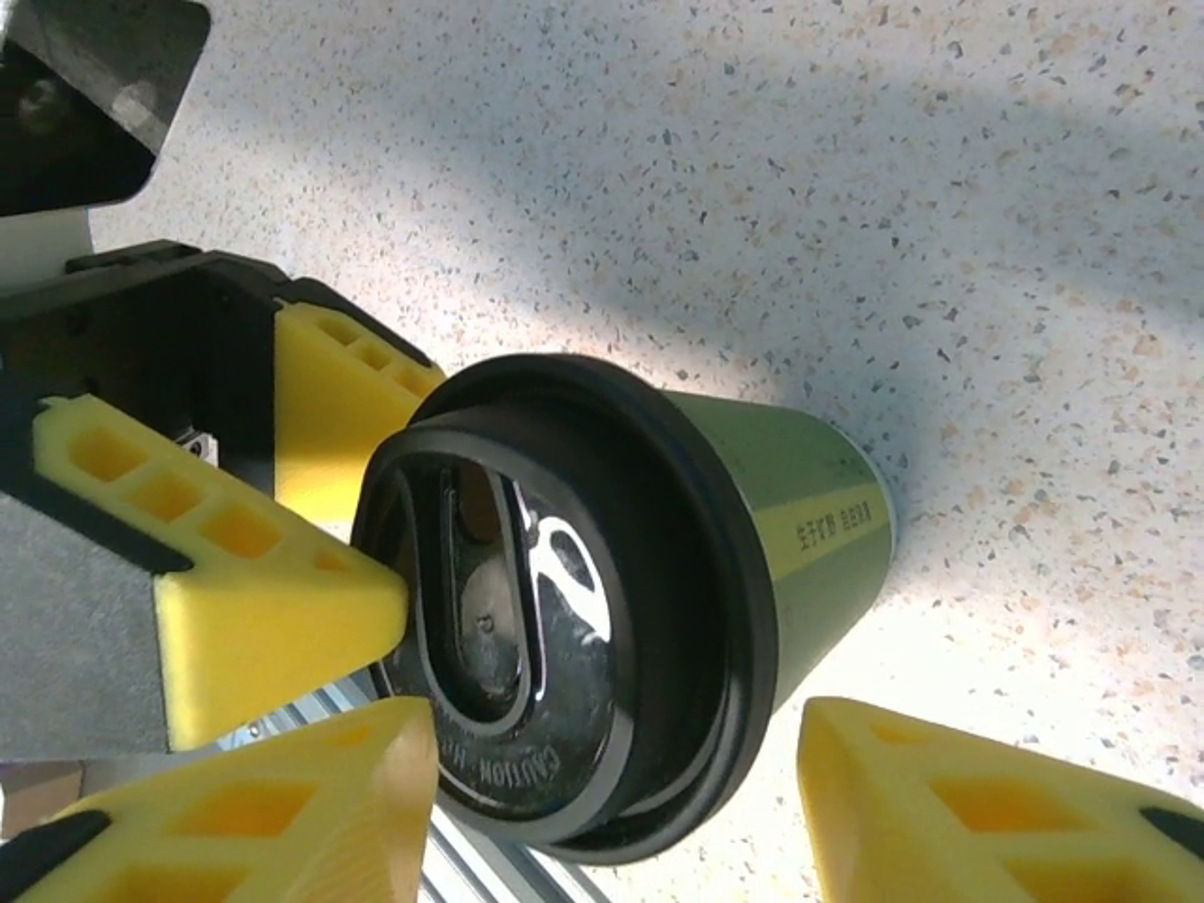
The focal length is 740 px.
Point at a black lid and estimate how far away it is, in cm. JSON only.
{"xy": [591, 644], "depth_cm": 10.4}
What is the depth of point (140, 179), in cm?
14.6
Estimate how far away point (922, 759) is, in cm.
7.2
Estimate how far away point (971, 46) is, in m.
0.174
